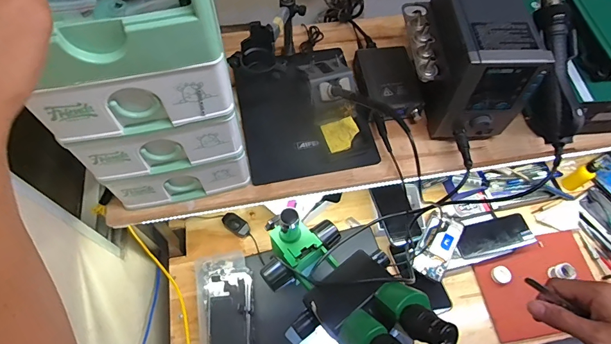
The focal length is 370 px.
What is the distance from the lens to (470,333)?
0.713 metres

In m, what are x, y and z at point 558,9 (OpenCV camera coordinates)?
(0.337, -0.216, 0.499)

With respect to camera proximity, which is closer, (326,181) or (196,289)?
(326,181)

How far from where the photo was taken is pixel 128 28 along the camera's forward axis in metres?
0.285

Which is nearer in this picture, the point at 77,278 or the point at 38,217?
the point at 38,217

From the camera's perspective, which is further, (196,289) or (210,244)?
(210,244)

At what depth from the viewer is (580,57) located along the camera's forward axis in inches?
21.58

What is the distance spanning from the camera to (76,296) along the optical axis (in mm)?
501

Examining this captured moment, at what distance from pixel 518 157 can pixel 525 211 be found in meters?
0.321

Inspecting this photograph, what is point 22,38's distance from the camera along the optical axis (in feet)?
0.562

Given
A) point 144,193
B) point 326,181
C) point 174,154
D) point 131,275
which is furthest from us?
point 131,275

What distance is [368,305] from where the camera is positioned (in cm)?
49.4

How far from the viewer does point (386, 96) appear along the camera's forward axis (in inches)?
22.91

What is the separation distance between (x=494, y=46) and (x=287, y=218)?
360 mm

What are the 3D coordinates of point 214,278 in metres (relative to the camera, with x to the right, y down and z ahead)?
(-0.177, 0.207, 0.726)

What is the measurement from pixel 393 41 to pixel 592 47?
29.9 cm

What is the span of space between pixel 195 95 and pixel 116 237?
1.522 ft

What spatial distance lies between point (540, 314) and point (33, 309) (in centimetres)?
44.2

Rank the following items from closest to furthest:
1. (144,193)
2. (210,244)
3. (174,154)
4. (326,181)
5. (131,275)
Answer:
(174,154), (144,193), (326,181), (131,275), (210,244)

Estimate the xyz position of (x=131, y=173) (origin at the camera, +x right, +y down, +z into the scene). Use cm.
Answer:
(-20.9, 0.2, 44.9)

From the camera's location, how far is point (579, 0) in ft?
1.816

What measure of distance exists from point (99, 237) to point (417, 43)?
0.588 m

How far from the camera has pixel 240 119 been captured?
0.611 meters
